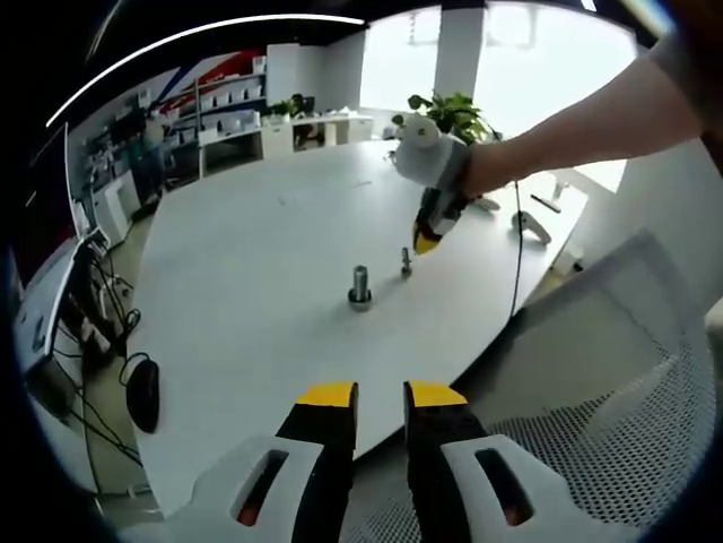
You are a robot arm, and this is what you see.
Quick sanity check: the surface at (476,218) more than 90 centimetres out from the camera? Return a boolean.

False

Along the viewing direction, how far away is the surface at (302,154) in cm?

103.0

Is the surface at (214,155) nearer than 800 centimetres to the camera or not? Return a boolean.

True

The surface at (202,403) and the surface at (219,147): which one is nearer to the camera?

surface at (202,403)

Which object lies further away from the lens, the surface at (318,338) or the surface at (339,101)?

surface at (339,101)

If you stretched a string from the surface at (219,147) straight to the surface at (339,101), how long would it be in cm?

265.5

